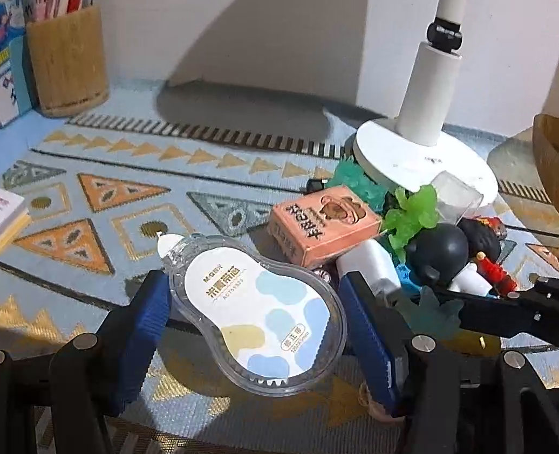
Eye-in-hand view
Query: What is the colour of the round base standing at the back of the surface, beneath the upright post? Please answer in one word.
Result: White
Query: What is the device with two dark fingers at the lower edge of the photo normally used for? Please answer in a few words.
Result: Grasping and holding objects
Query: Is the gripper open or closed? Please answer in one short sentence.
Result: The gripper is open.
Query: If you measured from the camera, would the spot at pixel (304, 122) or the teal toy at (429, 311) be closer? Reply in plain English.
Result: The teal toy at (429, 311) is nearer.
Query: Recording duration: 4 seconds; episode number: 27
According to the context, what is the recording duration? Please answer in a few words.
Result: 4 seconds
